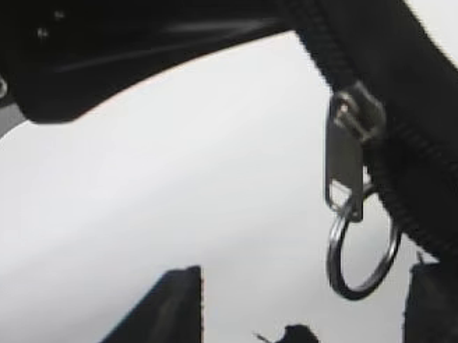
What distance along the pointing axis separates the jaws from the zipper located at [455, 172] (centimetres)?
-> 0.5 centimetres.
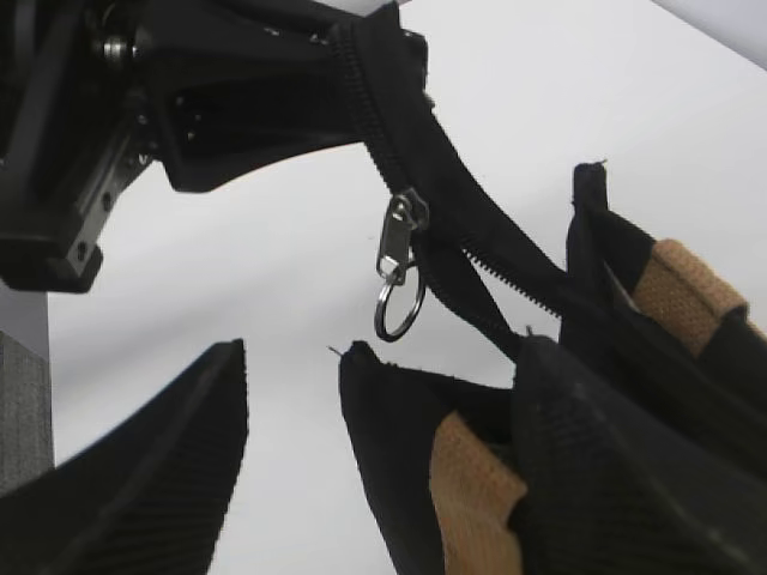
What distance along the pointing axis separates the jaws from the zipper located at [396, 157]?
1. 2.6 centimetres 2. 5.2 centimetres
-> 2
